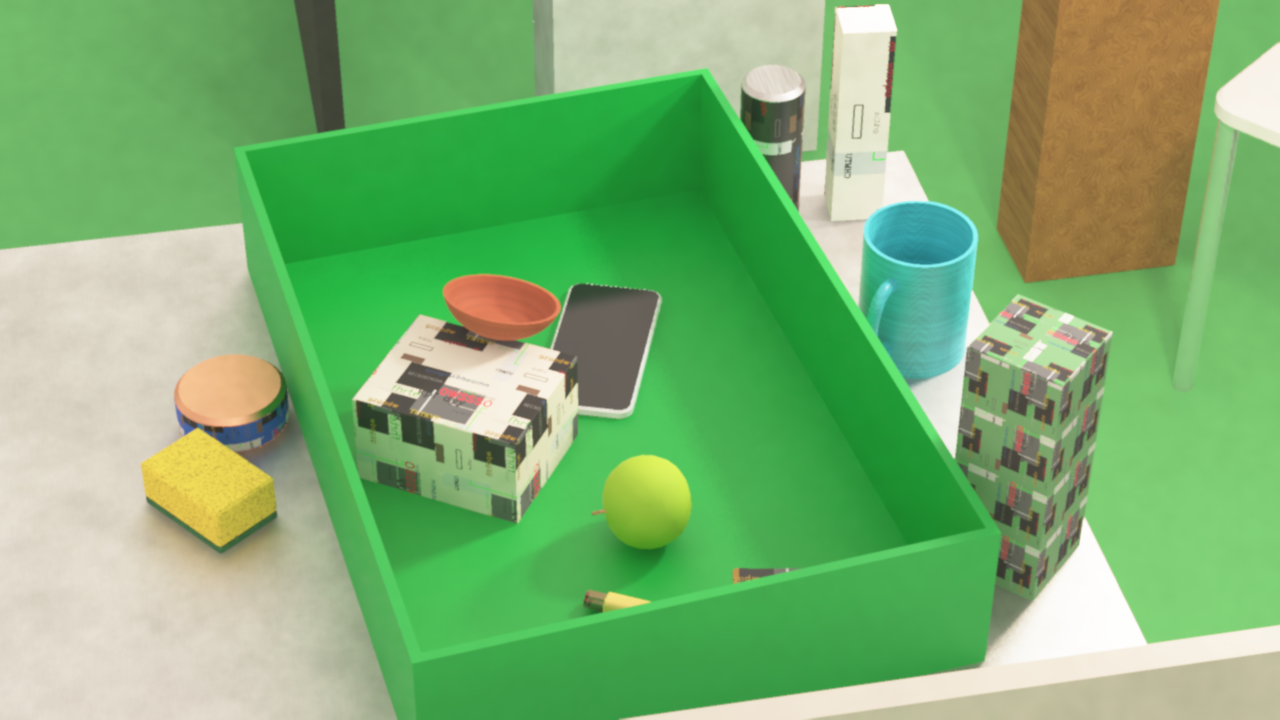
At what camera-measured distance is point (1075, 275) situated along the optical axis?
11.932 ft

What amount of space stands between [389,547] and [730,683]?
295mm

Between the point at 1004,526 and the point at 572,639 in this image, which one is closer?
the point at 572,639

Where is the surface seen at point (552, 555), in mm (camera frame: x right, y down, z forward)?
(-63, 141, 1834)

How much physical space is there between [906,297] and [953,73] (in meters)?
2.175

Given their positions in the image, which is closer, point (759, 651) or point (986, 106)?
point (759, 651)

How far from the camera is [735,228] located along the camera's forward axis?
211.1cm

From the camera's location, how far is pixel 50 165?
3.852 m

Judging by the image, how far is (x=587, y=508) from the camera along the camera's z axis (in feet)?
6.148

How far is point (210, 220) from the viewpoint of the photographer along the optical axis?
374.3cm

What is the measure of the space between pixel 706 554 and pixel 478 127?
451mm

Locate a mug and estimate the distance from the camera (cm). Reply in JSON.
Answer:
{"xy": [914, 294], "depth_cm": 194.6}

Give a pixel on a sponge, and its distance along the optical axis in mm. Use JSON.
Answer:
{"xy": [209, 490], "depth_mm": 1833}

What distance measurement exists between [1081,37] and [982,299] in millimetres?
421

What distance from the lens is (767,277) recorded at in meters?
2.051

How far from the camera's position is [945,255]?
201.6 centimetres

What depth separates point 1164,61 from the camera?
3432mm

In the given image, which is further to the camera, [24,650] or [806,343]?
[806,343]

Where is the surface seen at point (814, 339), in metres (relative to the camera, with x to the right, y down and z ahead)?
(0.135, -0.016, 1.964)
